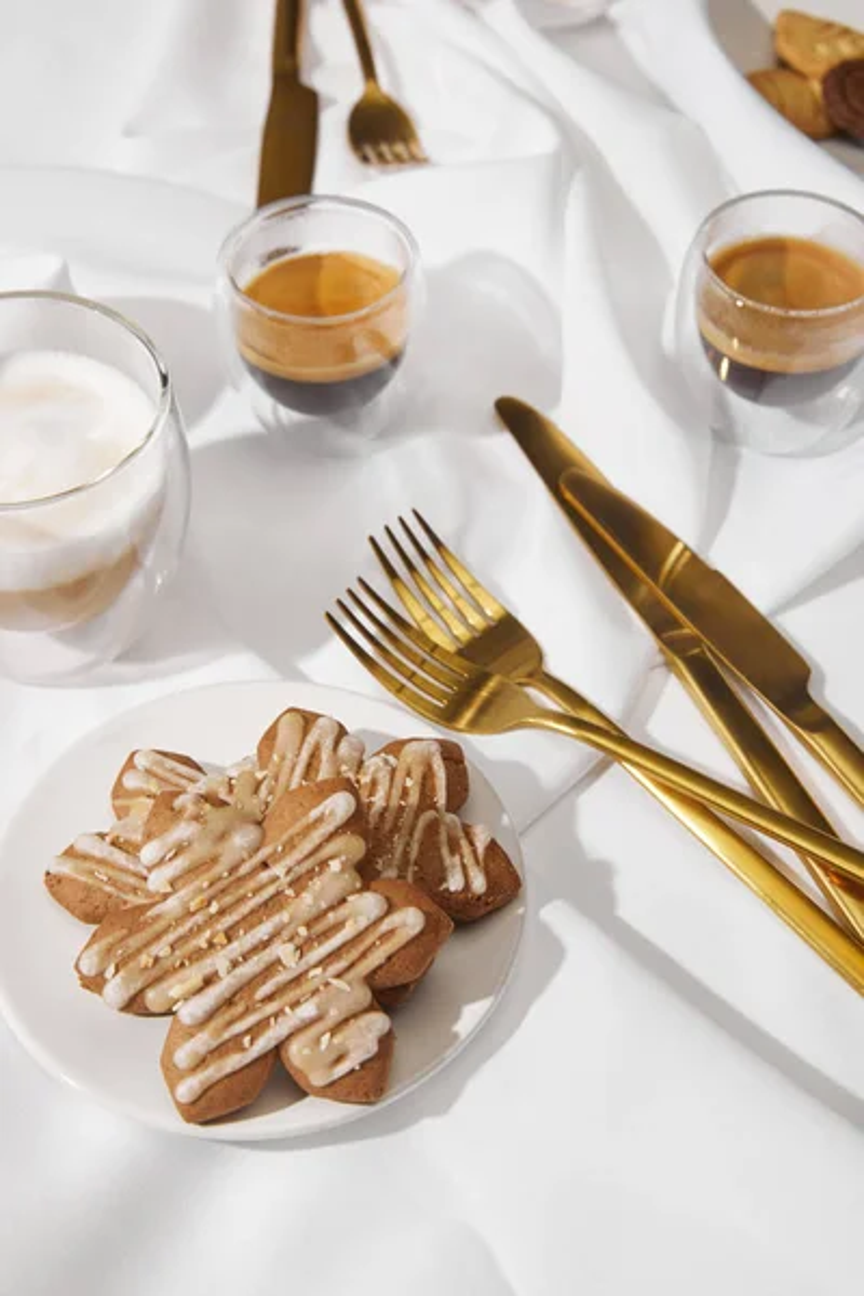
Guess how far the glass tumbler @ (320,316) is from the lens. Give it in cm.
around 64.3 centimetres

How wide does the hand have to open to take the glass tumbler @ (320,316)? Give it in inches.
around 2.2 inches

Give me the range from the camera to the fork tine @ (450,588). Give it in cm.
around 61.8 centimetres

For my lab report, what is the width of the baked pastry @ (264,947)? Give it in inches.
around 3.3 inches

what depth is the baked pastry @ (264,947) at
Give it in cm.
around 51.6 centimetres

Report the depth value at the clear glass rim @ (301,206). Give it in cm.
around 66.6 centimetres

